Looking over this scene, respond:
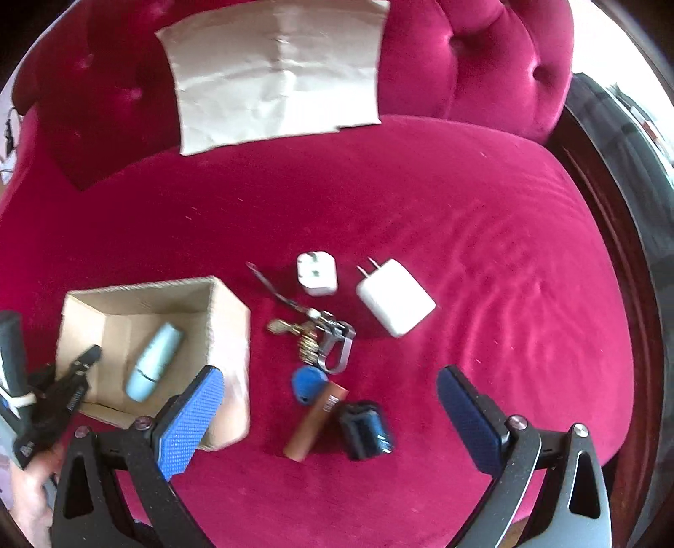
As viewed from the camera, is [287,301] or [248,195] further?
[248,195]

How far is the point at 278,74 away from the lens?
26.6 cm

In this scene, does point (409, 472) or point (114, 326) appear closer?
point (409, 472)

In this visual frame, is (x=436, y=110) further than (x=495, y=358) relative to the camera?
Yes

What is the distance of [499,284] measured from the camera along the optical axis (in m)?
0.23

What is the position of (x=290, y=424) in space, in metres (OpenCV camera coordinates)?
(-0.036, 0.108, 0.191)

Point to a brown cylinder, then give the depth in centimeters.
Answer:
(315, 421), 18.1 centimeters

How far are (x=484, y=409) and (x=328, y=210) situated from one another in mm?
232

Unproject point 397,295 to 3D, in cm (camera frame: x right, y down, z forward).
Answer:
(5.0, 0.2, 20.0)

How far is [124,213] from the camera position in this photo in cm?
27.9

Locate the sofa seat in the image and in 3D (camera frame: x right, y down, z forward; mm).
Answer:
(506, 253), at (190, -43, 238)

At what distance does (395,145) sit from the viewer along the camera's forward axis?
294 mm

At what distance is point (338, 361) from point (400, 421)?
0.07m

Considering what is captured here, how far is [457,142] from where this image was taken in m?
0.30

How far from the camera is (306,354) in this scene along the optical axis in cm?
20.7

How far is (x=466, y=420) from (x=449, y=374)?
22 mm

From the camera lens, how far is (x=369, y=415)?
165 mm

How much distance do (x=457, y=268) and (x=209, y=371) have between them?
0.23 m

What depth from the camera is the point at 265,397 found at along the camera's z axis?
199mm
